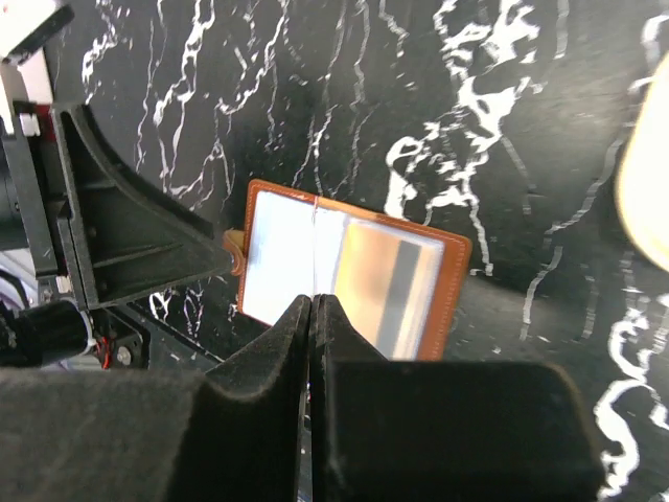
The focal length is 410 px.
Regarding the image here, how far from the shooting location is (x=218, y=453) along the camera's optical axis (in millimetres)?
47

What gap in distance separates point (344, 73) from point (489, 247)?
0.133 metres

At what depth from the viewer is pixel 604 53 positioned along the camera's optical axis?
0.181 metres

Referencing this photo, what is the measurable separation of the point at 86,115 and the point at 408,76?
164 millimetres

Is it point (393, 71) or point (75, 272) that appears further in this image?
point (393, 71)

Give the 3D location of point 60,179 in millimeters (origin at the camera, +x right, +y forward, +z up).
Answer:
(-137, 202, 38)

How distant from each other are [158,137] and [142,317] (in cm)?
17.8

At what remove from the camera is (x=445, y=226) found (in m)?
0.231

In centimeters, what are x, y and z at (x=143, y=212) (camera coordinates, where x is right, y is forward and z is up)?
(-10.2, 21.8, 2.2)

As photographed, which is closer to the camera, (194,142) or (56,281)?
(56,281)

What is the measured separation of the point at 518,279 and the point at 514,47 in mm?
116

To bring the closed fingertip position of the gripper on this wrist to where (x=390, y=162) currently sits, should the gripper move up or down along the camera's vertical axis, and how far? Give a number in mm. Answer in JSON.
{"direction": "up", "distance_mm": 71}

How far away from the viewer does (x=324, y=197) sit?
26.8 cm

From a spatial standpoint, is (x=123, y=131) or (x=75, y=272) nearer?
(x=75, y=272)

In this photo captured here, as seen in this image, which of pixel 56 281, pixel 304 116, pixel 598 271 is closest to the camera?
pixel 598 271

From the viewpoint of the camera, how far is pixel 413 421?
31mm

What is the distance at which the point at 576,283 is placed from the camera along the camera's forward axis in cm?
20.3

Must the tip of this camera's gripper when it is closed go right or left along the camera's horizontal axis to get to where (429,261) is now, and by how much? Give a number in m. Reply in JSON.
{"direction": "right", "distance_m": 0.061}

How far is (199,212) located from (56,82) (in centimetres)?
22.6

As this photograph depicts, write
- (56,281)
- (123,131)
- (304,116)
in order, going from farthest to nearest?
1. (123,131)
2. (304,116)
3. (56,281)

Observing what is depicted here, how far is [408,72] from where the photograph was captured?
226 mm

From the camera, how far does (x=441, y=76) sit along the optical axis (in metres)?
0.218

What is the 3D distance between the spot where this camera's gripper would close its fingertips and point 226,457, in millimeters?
100

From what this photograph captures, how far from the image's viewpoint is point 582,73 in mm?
186

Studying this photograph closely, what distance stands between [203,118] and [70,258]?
0.519 feet

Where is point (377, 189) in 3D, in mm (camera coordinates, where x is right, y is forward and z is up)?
(26, 248, 39)

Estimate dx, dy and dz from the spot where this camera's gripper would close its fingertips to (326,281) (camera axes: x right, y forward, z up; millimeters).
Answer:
(2, 119, -1)
